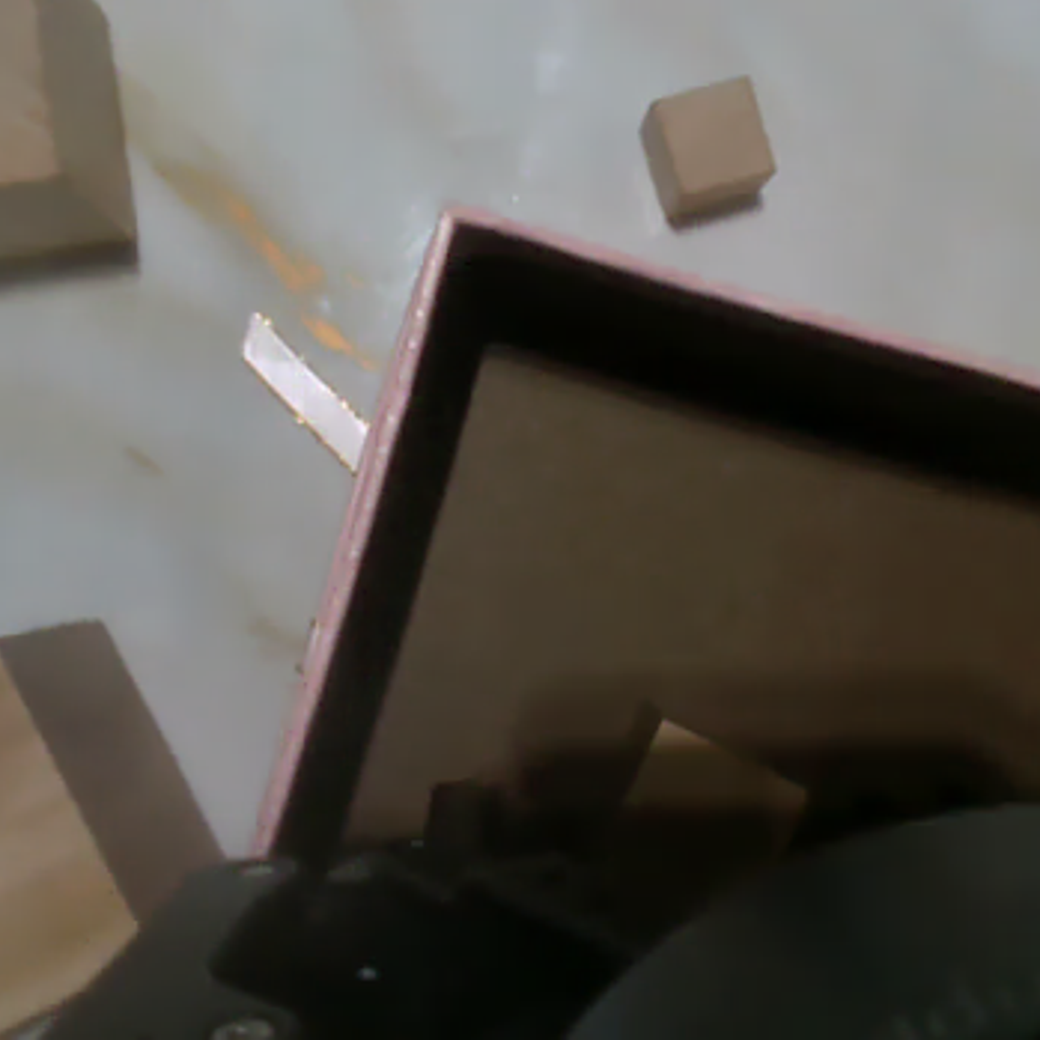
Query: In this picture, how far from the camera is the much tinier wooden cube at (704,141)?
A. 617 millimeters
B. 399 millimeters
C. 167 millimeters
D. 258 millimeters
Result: D.
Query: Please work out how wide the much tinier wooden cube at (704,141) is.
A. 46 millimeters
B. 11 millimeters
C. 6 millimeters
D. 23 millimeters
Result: D.
